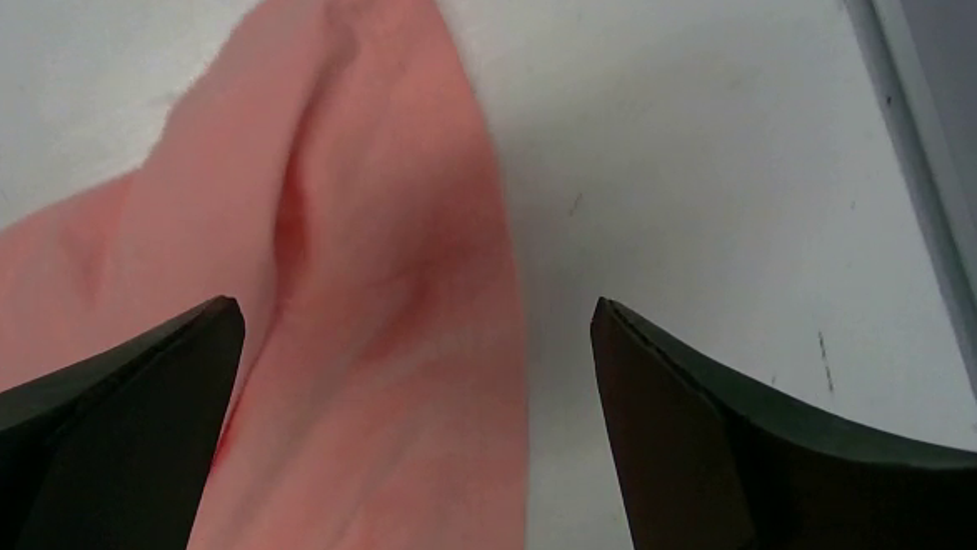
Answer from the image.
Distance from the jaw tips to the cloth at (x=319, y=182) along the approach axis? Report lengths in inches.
Around 3.1 in.

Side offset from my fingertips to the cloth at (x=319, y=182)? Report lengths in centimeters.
Left 3.7 cm.

